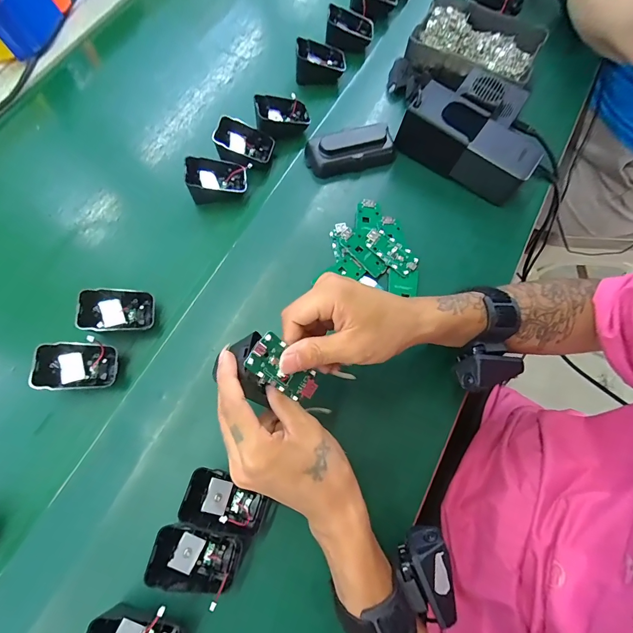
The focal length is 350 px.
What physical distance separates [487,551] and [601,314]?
0.26 m

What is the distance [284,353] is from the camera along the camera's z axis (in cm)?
25.3

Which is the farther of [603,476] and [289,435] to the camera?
[603,476]

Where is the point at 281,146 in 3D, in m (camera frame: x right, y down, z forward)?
(-0.046, -0.219, 0.459)

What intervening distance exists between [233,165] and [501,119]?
1.047 feet

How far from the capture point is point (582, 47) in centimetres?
51.2

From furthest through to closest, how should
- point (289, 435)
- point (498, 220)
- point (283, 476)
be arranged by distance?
point (498, 220), point (289, 435), point (283, 476)

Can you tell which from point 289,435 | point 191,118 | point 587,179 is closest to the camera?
point 289,435

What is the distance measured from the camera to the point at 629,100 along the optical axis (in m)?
0.56

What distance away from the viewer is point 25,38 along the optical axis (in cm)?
50.7

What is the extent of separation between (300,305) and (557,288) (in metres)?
0.25

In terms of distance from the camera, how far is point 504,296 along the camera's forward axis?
1.025 feet

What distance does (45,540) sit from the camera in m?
0.31

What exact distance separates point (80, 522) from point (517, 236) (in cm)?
57.5

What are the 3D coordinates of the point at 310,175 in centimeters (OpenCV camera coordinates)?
(-0.8, -17.5, 44.2)

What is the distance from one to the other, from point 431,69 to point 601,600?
596mm

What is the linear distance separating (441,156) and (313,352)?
31.7 centimetres

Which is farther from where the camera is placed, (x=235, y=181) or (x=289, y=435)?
(x=235, y=181)

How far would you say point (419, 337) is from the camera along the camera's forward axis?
0.28m

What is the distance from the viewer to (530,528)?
34.4 centimetres

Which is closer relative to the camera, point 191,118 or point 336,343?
point 336,343

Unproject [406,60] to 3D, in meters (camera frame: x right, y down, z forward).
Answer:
(0.118, -0.338, 0.481)

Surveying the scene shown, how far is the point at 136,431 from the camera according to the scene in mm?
333
